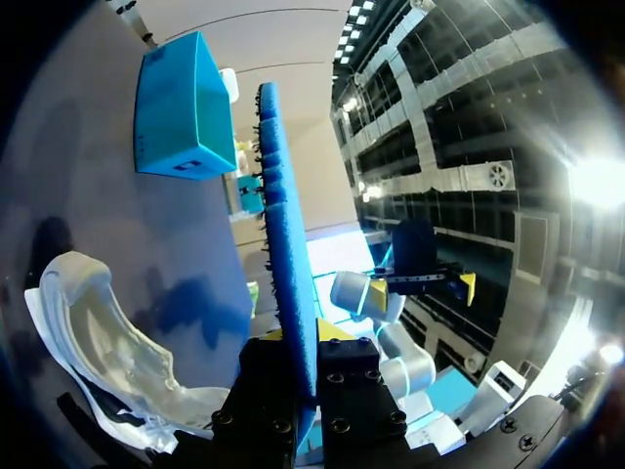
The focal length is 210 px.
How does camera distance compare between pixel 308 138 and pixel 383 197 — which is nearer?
pixel 308 138

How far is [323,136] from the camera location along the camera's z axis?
2.456 meters

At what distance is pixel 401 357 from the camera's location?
1.447ft

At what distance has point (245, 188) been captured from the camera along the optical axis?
1.608 m

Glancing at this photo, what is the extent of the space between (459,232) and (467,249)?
474 millimetres

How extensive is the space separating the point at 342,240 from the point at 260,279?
1.003 meters

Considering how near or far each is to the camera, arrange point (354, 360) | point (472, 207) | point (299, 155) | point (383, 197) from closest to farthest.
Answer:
point (354, 360) < point (299, 155) < point (472, 207) < point (383, 197)

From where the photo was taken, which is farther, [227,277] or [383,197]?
[383,197]

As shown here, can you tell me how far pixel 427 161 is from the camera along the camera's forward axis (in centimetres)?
415.0

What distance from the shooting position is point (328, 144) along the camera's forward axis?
2459 mm

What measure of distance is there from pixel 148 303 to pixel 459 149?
508.6 centimetres

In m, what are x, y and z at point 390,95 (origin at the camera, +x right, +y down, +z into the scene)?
(2.158, -3.908, 4.304)

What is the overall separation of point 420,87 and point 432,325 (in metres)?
6.431

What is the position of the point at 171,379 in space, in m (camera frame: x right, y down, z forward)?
(-0.140, 0.141, 0.136)

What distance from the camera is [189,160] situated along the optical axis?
0.338 meters

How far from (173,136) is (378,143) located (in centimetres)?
640.8

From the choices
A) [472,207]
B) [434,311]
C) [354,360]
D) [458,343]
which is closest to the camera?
[354,360]

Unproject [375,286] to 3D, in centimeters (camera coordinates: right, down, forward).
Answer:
(6.9, 5.1, 20.9)

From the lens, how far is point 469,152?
311.8 cm

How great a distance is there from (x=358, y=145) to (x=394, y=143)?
159.4 cm

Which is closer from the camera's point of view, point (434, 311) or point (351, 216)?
point (351, 216)

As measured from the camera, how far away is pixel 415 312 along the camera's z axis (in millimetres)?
5757

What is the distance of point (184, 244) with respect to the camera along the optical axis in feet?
1.449
